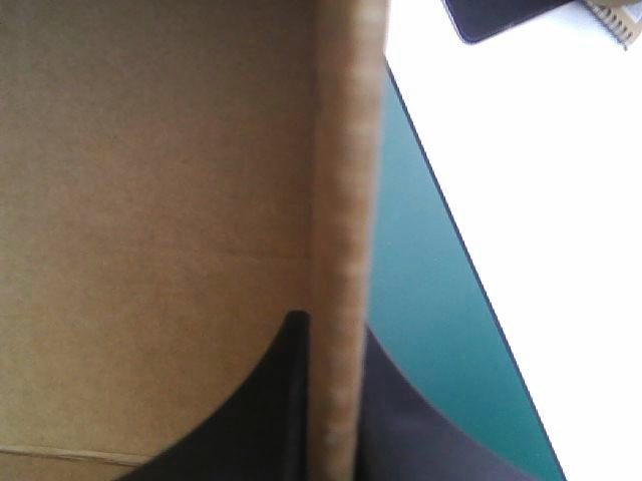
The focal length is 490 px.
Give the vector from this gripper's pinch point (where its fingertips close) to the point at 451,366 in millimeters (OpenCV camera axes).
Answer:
(94, 76, 237)

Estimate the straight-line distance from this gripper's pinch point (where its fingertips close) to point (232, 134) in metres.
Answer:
0.07

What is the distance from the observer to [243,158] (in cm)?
15.7

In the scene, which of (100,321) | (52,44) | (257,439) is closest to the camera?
(257,439)

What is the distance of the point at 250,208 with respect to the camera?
0.529 ft

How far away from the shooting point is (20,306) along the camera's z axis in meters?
0.17

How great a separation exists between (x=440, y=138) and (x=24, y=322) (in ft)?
0.84

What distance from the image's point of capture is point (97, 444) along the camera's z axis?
0.629ft

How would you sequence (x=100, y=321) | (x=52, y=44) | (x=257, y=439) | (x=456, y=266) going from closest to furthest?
(x=257, y=439) → (x=52, y=44) → (x=100, y=321) → (x=456, y=266)

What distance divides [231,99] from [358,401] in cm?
10.3

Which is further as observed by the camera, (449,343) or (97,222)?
(449,343)

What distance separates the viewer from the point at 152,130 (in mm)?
156

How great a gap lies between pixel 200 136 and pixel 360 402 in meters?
0.10

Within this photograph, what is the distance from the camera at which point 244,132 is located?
0.15 metres

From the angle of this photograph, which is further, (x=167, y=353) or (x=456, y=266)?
(x=456, y=266)

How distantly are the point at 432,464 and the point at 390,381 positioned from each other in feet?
0.08

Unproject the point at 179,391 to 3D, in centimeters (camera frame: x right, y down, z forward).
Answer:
(-5.1, 6.4, 18.3)

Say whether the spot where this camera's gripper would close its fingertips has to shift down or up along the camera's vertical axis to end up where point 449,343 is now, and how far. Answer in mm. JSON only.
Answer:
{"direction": "down", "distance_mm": 59}

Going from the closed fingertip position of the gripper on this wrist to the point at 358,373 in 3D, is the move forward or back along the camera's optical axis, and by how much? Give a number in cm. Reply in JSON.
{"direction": "back", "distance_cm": 3.3}

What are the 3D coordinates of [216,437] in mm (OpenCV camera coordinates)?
(-14, 31, 69)

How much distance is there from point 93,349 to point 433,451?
0.15m

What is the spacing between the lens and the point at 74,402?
0.19 metres

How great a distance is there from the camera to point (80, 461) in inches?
7.65

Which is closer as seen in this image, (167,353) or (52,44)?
(52,44)

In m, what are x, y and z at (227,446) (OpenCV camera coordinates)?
(-0.012, 0.031, 0.067)

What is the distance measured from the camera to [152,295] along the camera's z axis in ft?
0.56

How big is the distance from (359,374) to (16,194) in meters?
0.13
